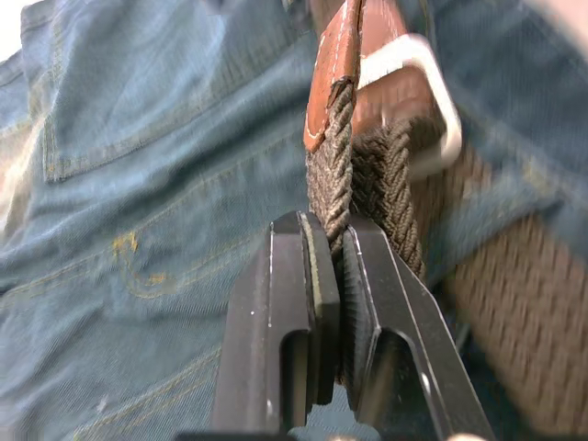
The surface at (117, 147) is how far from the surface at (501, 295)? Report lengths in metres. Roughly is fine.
around 0.23 m

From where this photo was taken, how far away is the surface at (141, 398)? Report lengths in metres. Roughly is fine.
around 0.19 m

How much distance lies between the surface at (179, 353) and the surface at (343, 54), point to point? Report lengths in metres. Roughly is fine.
around 0.16 m

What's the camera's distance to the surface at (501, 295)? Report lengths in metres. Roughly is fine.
around 0.12 m

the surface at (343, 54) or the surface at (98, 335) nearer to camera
the surface at (343, 54)

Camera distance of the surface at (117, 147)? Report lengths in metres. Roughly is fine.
around 0.23 m

